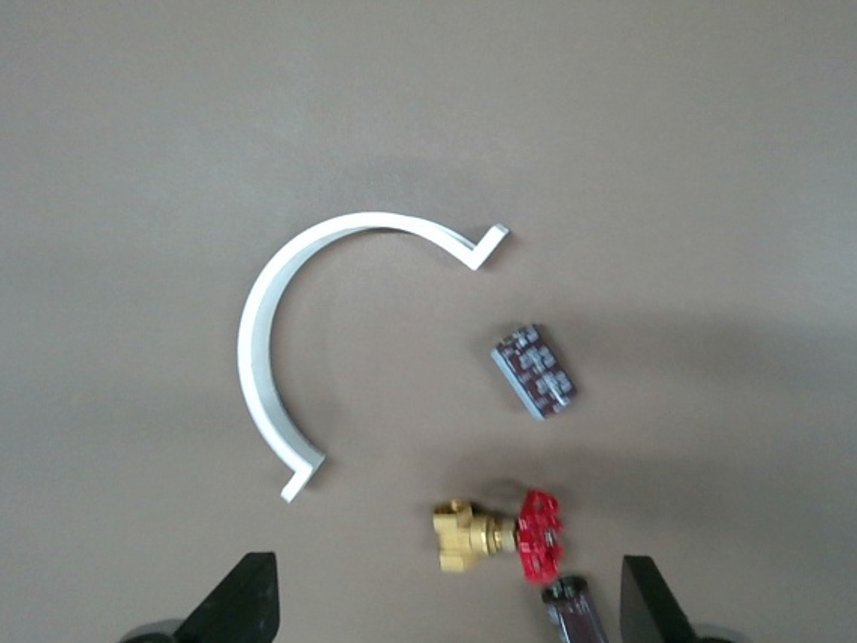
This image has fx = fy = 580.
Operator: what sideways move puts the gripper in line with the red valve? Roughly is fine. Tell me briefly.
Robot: Estimate: 4 cm to the right.
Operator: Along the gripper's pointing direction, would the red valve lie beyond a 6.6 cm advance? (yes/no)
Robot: yes
